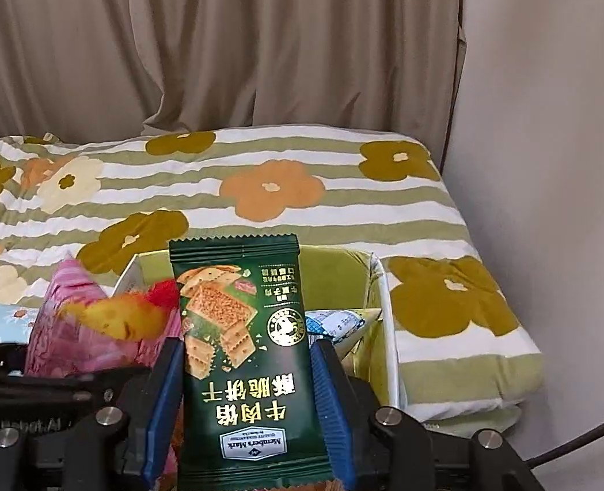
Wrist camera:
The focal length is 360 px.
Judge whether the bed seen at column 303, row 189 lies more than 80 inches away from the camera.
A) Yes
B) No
B
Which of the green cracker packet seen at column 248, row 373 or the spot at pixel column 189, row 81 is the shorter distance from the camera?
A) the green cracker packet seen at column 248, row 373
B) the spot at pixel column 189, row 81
A
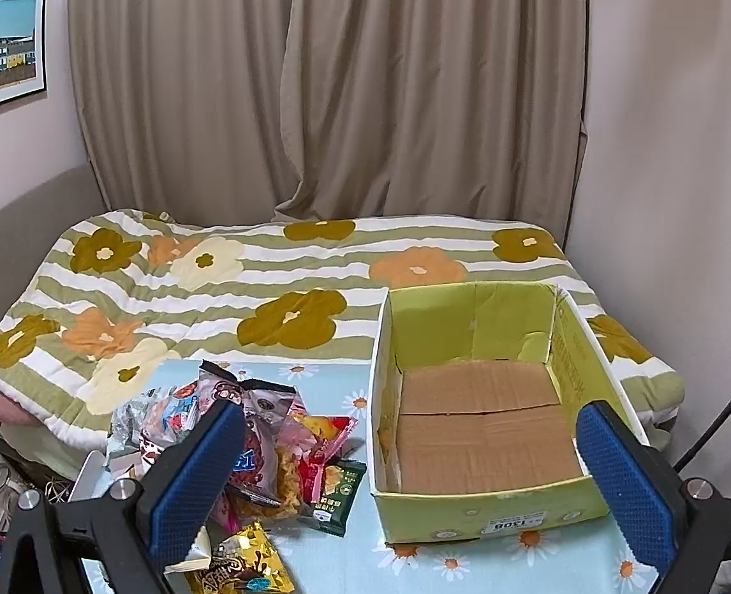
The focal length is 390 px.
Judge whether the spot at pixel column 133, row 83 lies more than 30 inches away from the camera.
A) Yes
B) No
A
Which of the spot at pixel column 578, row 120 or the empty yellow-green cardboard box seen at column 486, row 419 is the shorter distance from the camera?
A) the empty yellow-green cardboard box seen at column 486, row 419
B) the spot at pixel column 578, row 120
A
